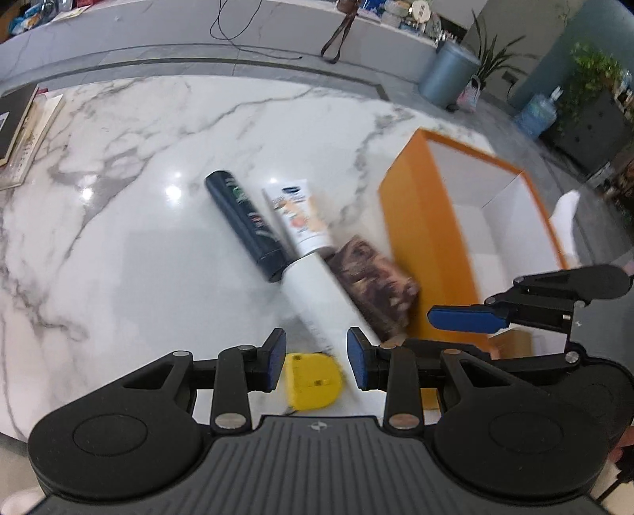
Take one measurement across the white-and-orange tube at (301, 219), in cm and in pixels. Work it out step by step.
True size ≈ 4.1 cm
Edges: (283, 227), (317, 212)
Size in the image = √((317 − 283)² + (227 − 212)²) = 37 px
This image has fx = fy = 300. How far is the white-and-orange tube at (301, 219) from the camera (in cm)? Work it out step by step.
Distance = focal length × true size / size in the image = 300 × 4.1 / 37 = 33.2 cm
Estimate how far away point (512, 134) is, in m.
1.76
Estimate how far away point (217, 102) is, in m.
0.40
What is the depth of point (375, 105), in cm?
50.8
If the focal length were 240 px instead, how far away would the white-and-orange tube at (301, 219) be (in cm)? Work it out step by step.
Distance = focal length × true size / size in the image = 240 × 4.1 / 37 = 26.6 cm
